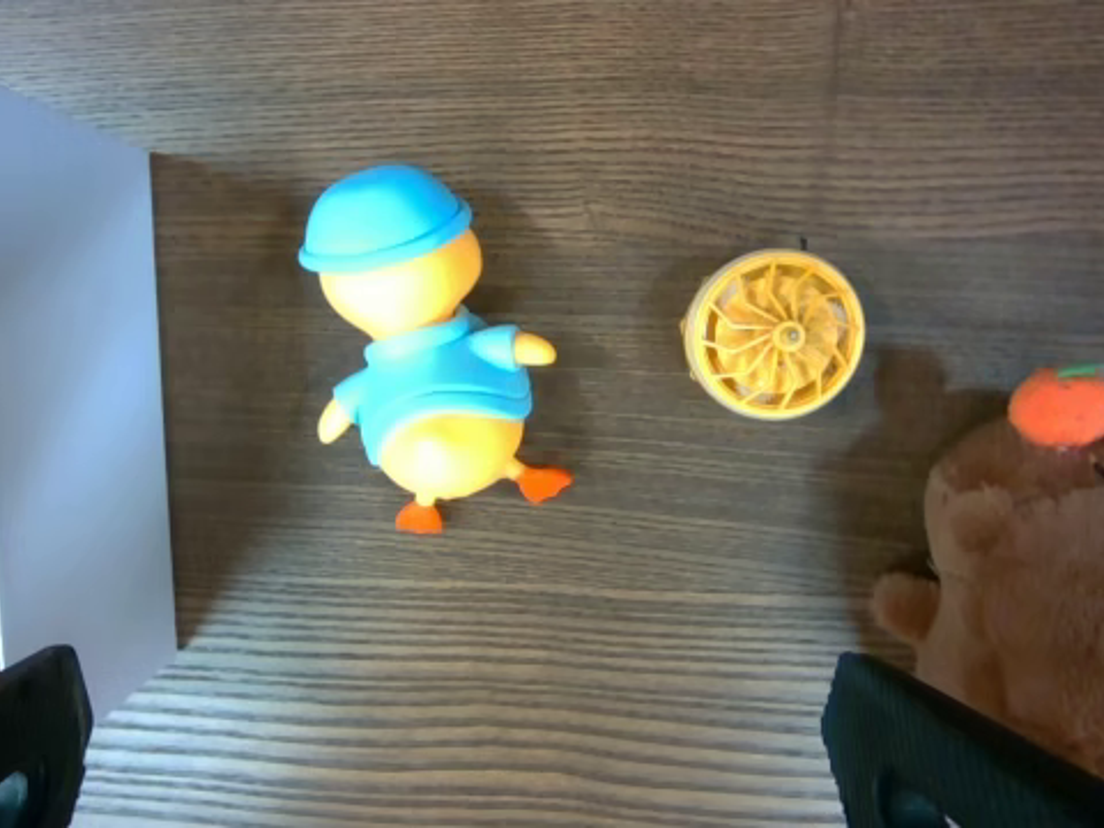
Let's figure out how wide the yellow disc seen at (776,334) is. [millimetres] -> A grasp on the yellow disc seen at (776,334) requires a jaw opening of about 54 mm.
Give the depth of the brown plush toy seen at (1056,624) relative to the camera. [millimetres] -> From the viewpoint of this photo, the brown plush toy seen at (1056,624) is 184 mm away.
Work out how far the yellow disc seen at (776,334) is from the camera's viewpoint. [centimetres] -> The camera sees the yellow disc seen at (776,334) at a depth of 21.7 cm.
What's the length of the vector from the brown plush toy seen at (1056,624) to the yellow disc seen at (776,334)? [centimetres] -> Going straight from the brown plush toy seen at (1056,624) to the yellow disc seen at (776,334) covers 10.0 cm.
